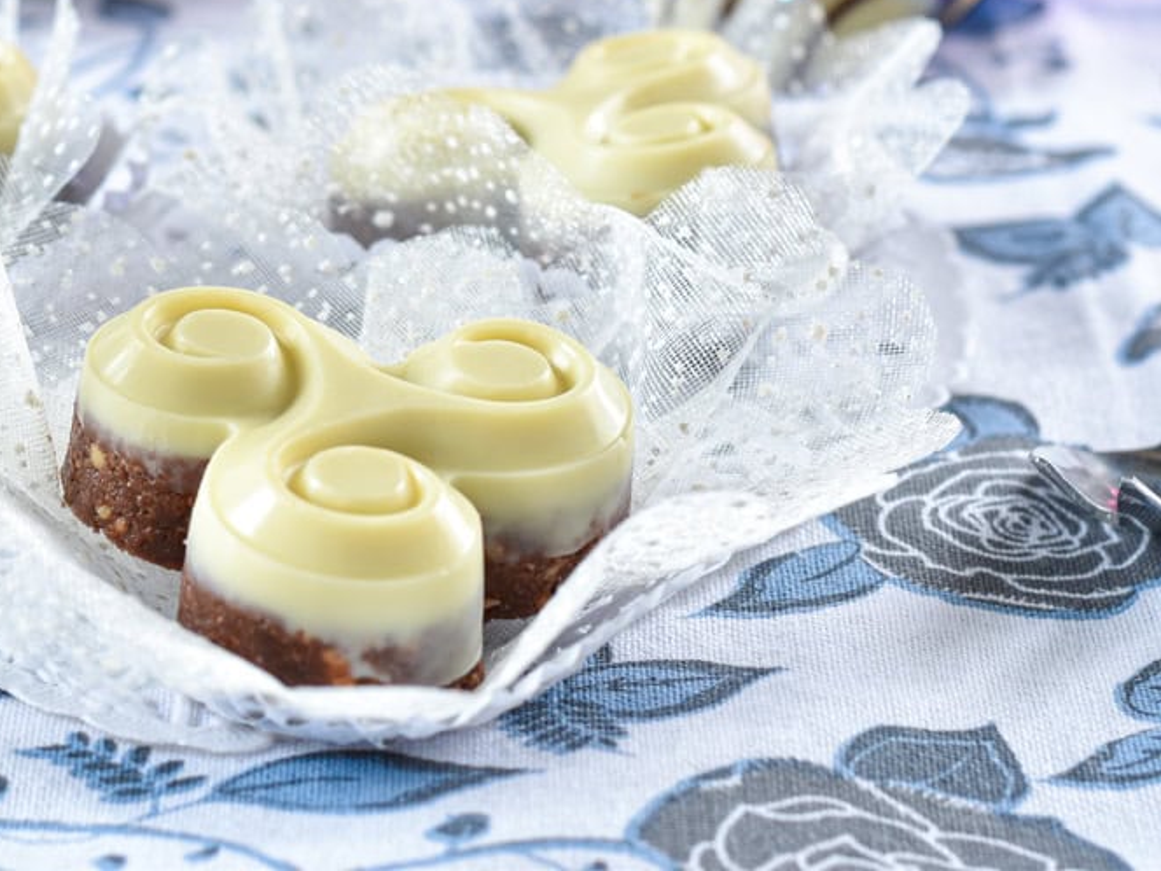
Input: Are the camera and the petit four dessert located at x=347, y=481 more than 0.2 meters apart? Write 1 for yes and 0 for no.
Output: 1
